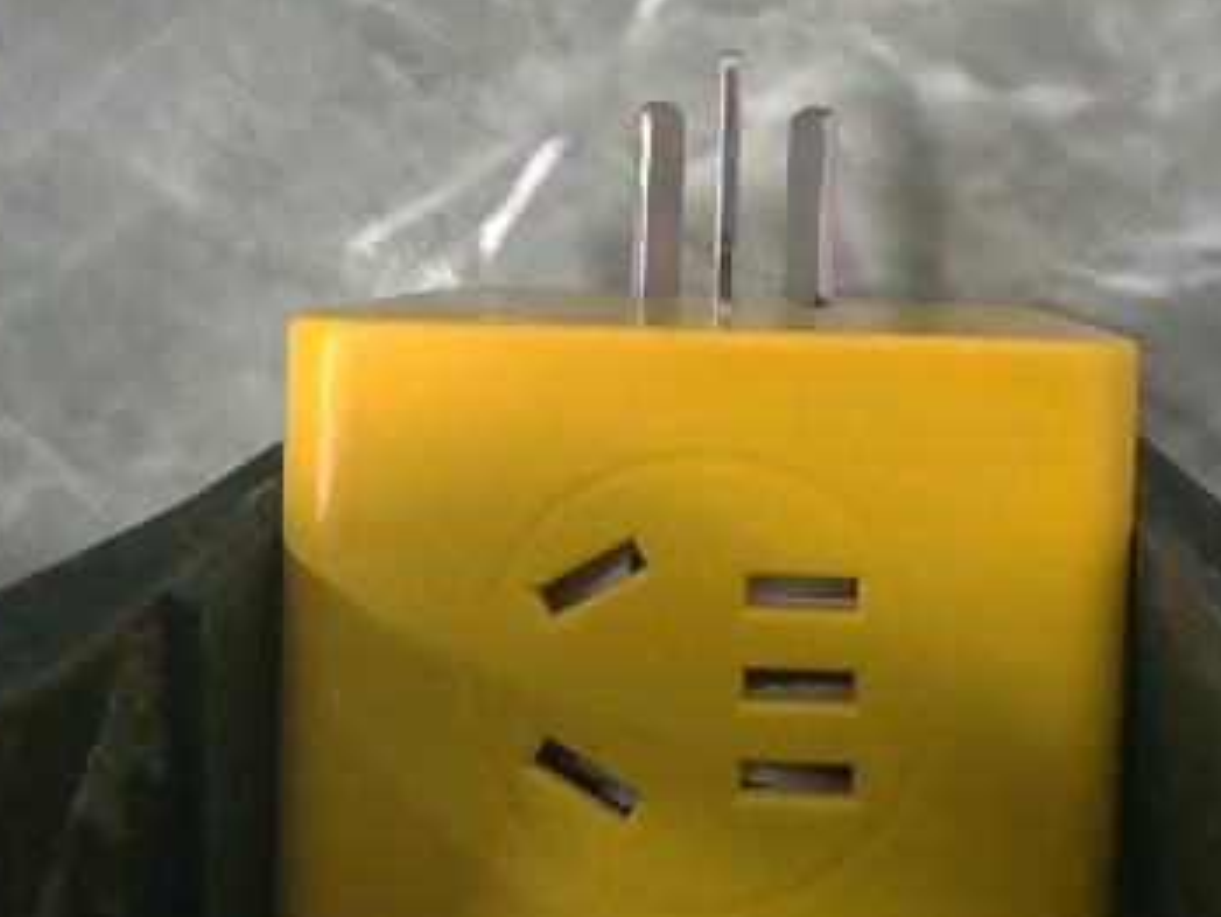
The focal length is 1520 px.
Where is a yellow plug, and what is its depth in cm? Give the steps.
Position in the image: (711, 537)
Endpoints: (288, 570), (1124, 570)
Size in pixels = 1124 − 288 = 836 px
Actual size ≈ 5.3 cm
Distance = focal length × actual size / size in pixels = 1520 × 5.3 / 836 = 9.6 cm
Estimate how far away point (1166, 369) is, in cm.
15.8
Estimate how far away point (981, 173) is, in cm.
16.1
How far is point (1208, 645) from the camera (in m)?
0.084
